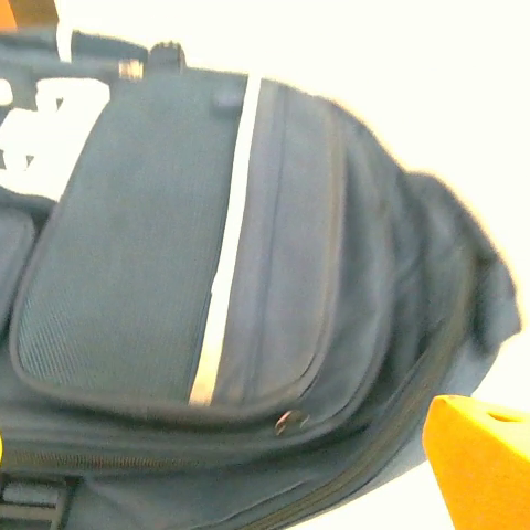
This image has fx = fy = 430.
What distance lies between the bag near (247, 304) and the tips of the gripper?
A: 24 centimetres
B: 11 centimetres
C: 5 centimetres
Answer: B
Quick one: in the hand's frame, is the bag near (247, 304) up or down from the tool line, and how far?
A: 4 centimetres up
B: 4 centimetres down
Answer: B
